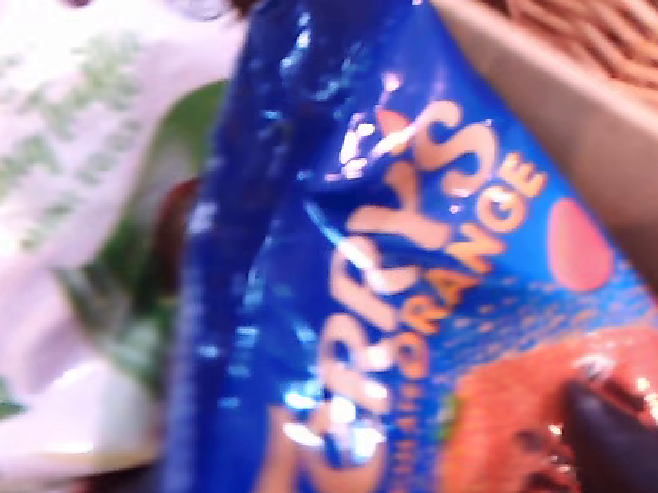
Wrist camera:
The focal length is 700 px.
What's the distance from my viewpoint to pixel (448, 210)? Tell me briefly. -> Somewhere near 11.6 cm.
If I drew a straight line from pixel (446, 179) to pixel (350, 199), how long would it be? Tell me briefly. -> Estimated: 1.8 cm.
What's the distance from my viewpoint to pixel (239, 149)? Answer in a sentence. -> It's roughly 9.7 cm from the lens.
